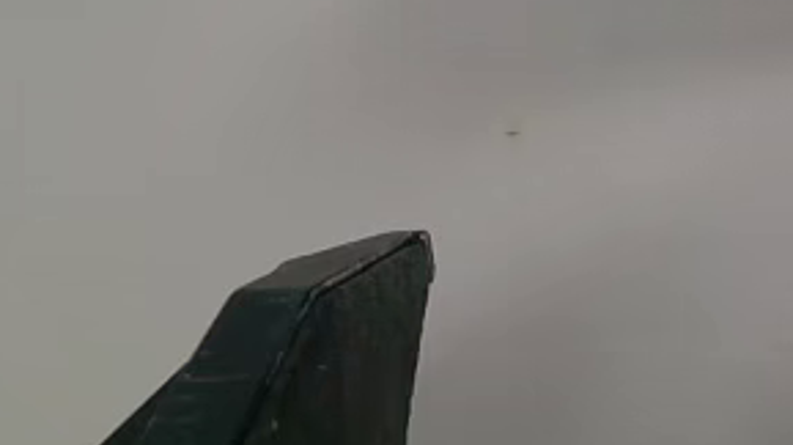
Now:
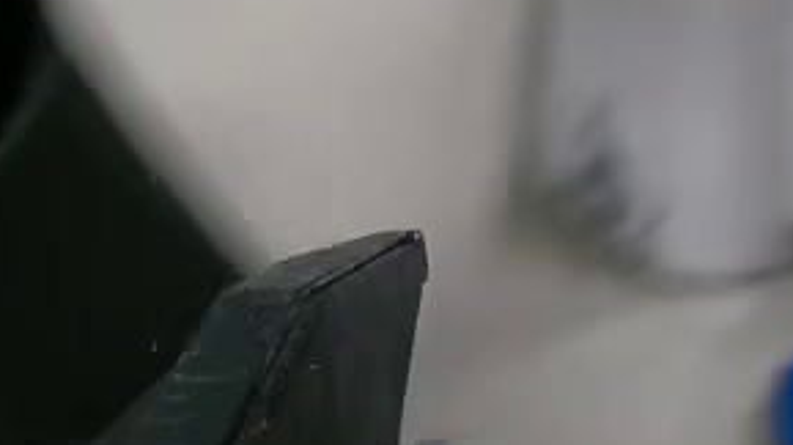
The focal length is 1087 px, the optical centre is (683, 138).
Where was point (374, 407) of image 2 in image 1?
on the gripper
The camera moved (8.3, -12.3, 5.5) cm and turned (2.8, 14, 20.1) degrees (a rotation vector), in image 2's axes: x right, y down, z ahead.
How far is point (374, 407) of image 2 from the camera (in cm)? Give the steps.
In image 1: it moves with the camera, so can't triangulate
Depth ~ 8.8 cm
